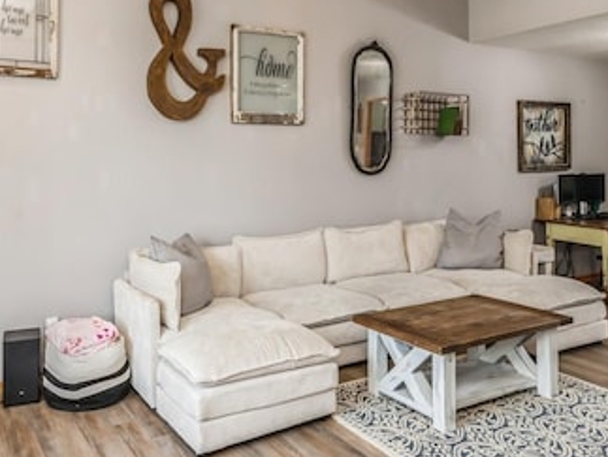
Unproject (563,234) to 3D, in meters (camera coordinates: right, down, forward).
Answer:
(2.43, 0.00, 5.88)

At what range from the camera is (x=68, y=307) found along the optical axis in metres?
3.37

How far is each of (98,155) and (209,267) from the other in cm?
102

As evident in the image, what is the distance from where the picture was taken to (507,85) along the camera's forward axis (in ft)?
18.5

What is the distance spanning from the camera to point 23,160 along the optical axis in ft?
10.3

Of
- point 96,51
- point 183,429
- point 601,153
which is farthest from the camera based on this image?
point 601,153

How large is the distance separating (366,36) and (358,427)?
3.03m

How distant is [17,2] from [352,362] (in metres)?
3.03

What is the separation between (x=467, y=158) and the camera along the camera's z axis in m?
5.42

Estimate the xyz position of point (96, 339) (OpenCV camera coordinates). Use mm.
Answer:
(-1143, 598, 3070)

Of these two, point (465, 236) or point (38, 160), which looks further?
point (465, 236)

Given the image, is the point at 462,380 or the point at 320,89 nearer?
the point at 462,380

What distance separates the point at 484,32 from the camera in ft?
16.8

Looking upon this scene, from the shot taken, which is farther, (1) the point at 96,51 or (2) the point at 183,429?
(1) the point at 96,51

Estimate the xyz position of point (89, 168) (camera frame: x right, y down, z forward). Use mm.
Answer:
(-1348, -379, 3374)

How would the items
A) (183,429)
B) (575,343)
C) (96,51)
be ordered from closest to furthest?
(183,429), (96,51), (575,343)

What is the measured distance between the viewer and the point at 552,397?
3492mm

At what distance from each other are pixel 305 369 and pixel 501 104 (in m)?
3.77

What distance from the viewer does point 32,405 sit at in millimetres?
3079

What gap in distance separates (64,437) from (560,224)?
4.85m

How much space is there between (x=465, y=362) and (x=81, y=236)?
2.47 metres

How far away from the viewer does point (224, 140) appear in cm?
395

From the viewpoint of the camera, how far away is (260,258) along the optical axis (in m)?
3.94
